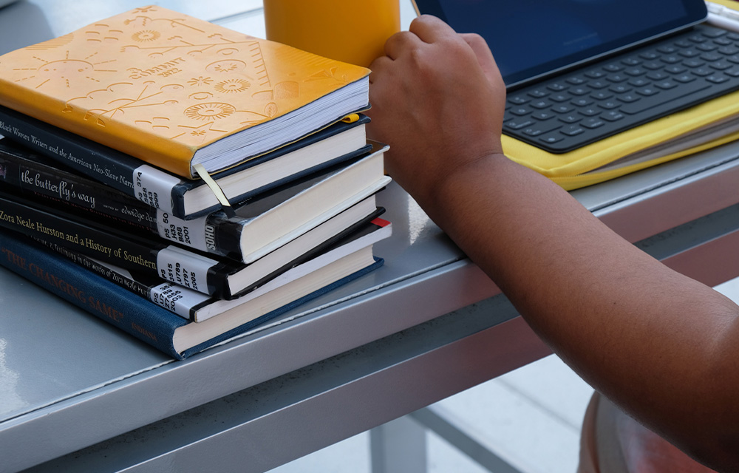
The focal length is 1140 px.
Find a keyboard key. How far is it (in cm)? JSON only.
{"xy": [661, 99], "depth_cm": 86.8}
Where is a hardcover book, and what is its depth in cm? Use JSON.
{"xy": [217, 307], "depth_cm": 65.7}
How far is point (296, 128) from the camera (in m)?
0.671
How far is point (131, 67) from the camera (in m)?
0.726
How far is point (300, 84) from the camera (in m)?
0.695
